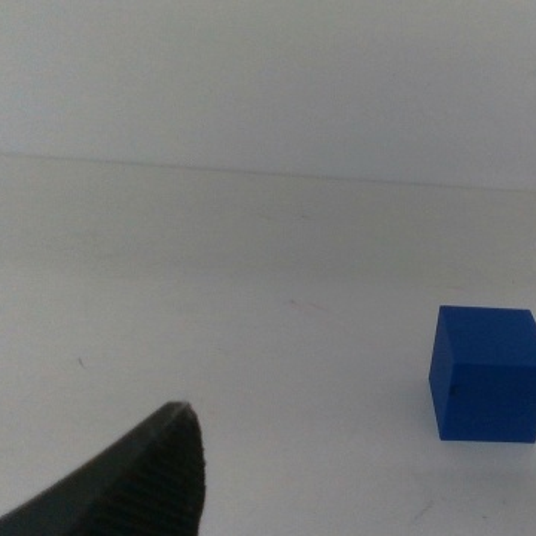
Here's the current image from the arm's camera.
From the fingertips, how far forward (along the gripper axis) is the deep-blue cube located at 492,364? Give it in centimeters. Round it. Roughly 19 centimeters ahead of the tips.
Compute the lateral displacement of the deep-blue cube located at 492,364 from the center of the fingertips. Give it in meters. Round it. Close to 0.05 meters right.
